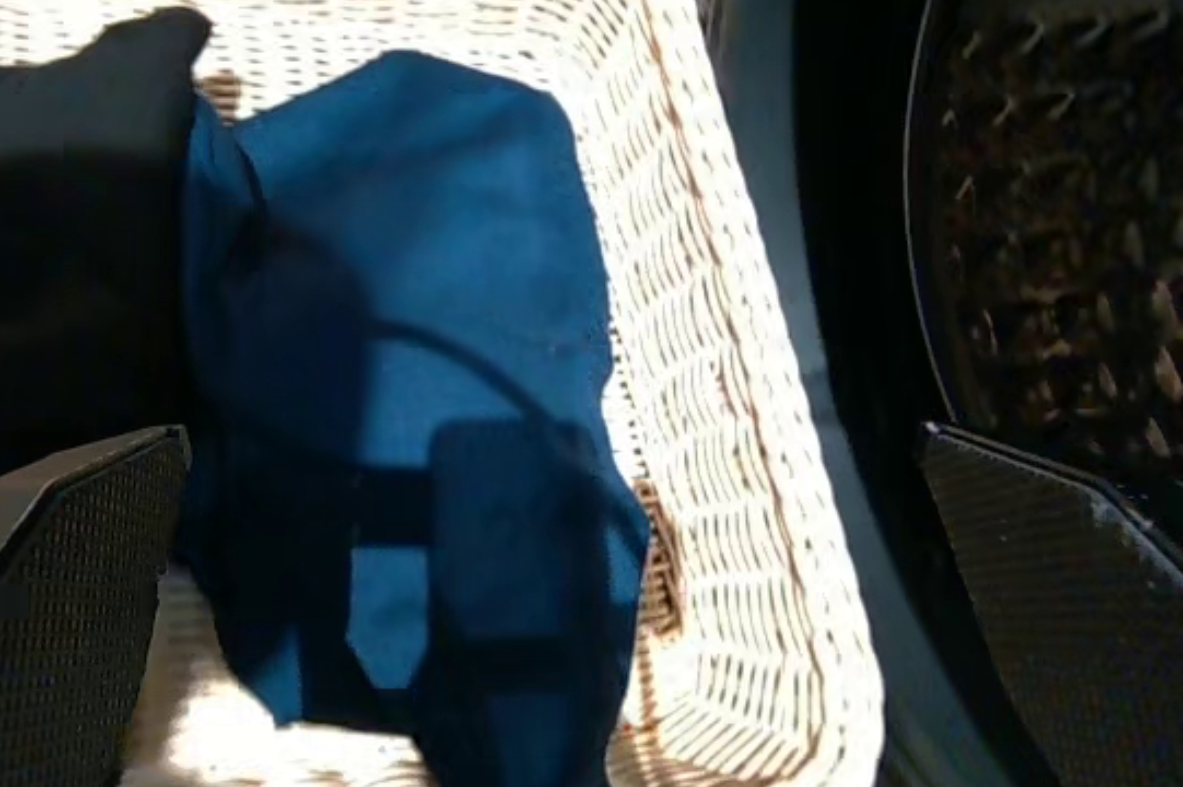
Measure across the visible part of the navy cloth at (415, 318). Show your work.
Physical size ~ 23.1 cm
Edge pixels: (413, 734), (417, 54)
Size in the image = sqrt((417 - 413)**2 + (734 - 54)**2) = 680 px
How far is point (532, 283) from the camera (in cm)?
27.3
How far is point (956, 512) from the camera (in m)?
0.099
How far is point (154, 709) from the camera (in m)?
0.254
